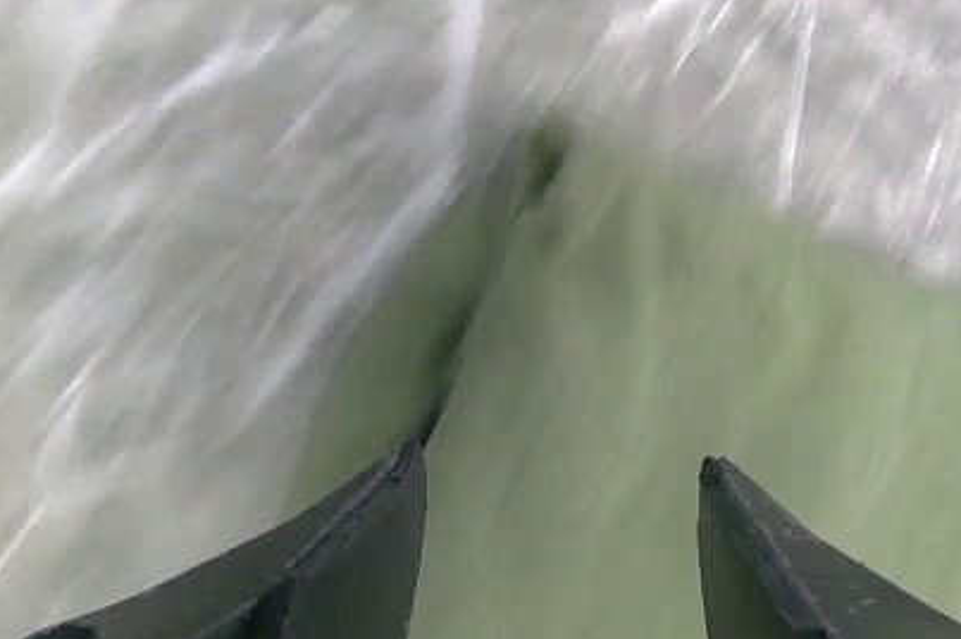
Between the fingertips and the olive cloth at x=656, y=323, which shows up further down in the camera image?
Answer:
the fingertips
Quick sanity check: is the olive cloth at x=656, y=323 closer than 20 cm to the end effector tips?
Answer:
yes
